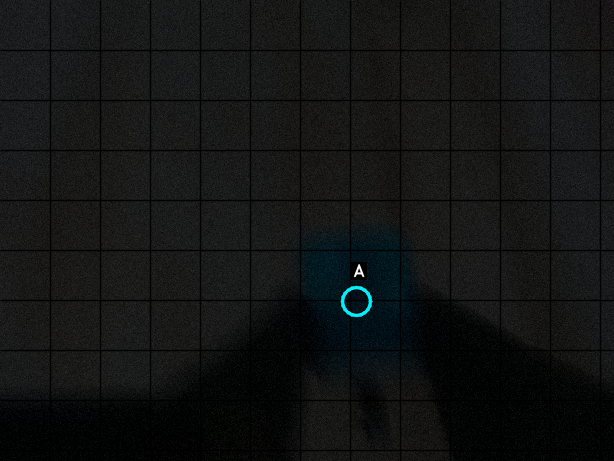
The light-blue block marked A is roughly 2.4 centimetres across.
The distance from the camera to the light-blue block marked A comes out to 8.9 centimetres.
